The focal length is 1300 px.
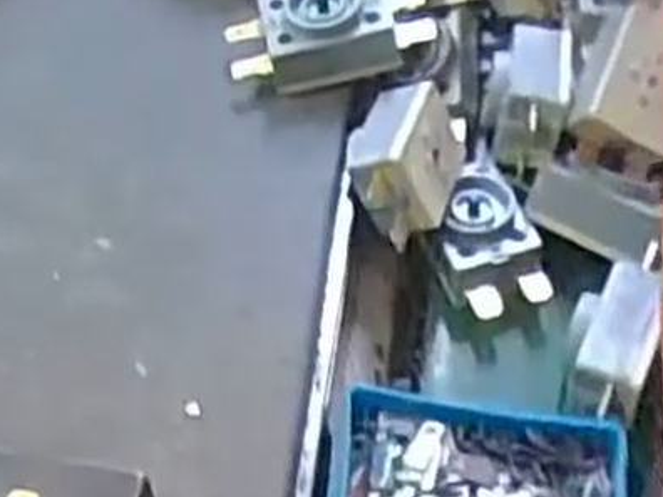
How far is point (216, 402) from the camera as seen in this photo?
0.324 meters

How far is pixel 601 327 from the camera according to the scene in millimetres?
343

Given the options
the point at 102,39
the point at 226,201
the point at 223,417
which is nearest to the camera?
the point at 223,417

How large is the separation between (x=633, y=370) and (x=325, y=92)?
11.8 centimetres

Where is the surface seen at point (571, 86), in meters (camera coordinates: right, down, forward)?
(0.070, -0.048, 0.386)

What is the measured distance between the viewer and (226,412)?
323 mm

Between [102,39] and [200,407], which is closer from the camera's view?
[200,407]

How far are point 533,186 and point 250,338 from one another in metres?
0.098

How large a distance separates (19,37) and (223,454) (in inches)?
6.23

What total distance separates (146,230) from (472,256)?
0.091m

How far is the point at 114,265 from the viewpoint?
1.146 feet

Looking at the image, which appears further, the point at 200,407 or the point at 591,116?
the point at 591,116

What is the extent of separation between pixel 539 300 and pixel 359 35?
0.296 ft

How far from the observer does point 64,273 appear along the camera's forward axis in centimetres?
34.7

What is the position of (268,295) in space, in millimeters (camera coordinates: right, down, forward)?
(-17, 12, 342)

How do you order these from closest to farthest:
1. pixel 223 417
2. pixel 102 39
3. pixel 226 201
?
pixel 223 417
pixel 226 201
pixel 102 39

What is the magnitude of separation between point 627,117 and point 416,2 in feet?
0.243

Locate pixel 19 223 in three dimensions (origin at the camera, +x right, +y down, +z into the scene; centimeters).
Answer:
(-8.7, -0.7, 35.9)

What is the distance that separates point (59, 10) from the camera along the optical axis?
1.324 feet

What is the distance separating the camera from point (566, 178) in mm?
369

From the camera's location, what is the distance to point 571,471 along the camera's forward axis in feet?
1.082

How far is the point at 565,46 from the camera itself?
39.3 cm

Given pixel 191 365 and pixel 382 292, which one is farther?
pixel 382 292
